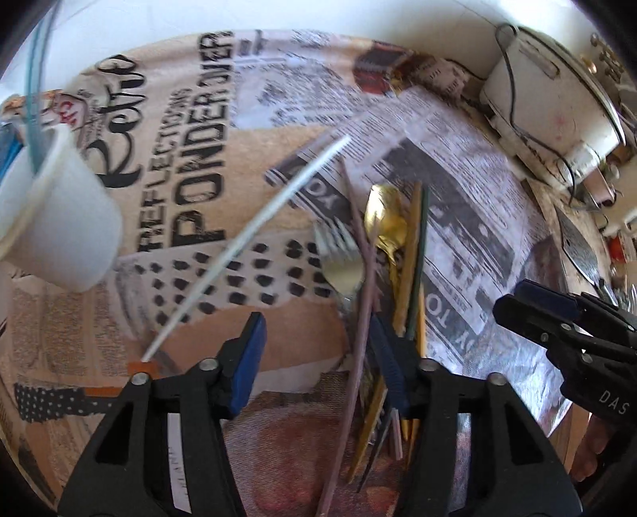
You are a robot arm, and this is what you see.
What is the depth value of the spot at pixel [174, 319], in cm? Roughly 12.6 centimetres
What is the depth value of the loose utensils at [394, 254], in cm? Roughly 16.5 centimetres
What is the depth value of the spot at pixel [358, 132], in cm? Roughly 21.1 centimetres
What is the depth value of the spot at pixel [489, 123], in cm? Roughly 28.0 centimetres
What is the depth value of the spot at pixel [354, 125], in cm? Roughly 21.3 centimetres
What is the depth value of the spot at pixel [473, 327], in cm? Roughly 15.9 centimetres
